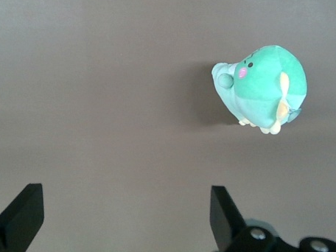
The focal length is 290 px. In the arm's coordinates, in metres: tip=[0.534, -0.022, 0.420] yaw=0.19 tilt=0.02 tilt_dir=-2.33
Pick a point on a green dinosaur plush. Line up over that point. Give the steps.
Green dinosaur plush: pixel (263, 88)
Spot straight below the gripper: (145, 91)
Error right in the picture ~ 0.172 m
Error up in the picture ~ 0.027 m
Picture right, in the arm's axes = (cos(yaw), sin(yaw)) = (cos(0.19), sin(0.19)) = (0.982, 0.189)
Picture up, in the arm's axes = (-sin(yaw), cos(yaw)) = (-0.189, 0.982)
Move = error right * picture right + error up * picture up = 0.172 * (0.982, 0.189) + 0.027 * (-0.189, 0.982) = (0.164, 0.059) m
New position = tip + move = (0.534, -0.022) + (0.164, 0.059) = (0.698, 0.037) m
Length of the move = sqrt(0.164**2 + 0.059**2) = 0.174 m
Lined up already (within 0.02 m)? 0.174 >= 0.02, so no
